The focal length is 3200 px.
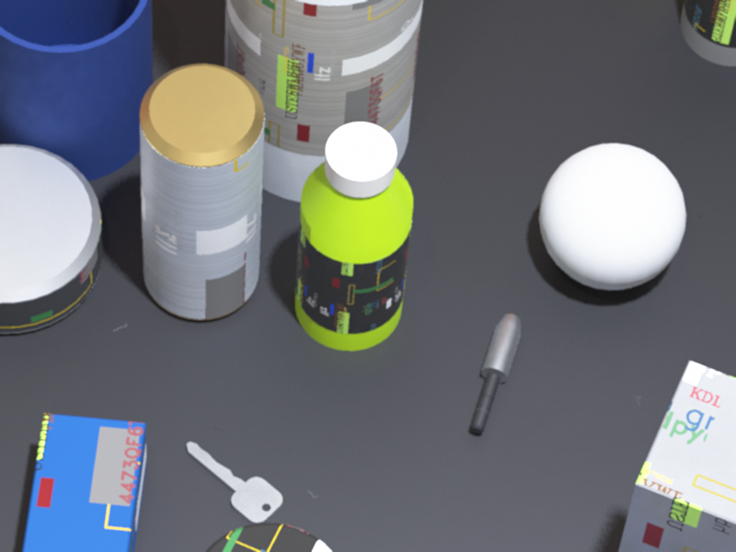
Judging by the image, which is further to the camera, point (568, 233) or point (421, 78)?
point (421, 78)

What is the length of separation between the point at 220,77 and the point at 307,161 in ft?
0.361

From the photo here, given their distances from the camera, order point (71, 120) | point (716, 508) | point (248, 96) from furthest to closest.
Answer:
point (71, 120) > point (248, 96) > point (716, 508)

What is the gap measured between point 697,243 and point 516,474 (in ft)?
0.500

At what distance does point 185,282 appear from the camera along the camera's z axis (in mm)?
1428

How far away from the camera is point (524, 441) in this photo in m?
1.433

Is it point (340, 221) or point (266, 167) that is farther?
point (266, 167)

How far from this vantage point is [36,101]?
144.0 centimetres

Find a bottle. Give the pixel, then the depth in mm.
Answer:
(353, 241), 1377 mm

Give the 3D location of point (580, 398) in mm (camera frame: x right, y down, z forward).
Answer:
(96, 56, 1446)

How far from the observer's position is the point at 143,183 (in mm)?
1392

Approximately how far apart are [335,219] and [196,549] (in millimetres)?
158

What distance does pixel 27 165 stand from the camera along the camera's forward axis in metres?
1.456

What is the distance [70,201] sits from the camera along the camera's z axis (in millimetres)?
1447

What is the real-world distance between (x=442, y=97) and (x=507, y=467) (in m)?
0.202

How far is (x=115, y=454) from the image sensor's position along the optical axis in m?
1.376

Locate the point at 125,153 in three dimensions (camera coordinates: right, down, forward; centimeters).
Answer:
(-11.3, -5.7, 149.3)

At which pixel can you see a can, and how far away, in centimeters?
(201,189), 136.2 centimeters

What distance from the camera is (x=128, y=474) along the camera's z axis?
1.371 m
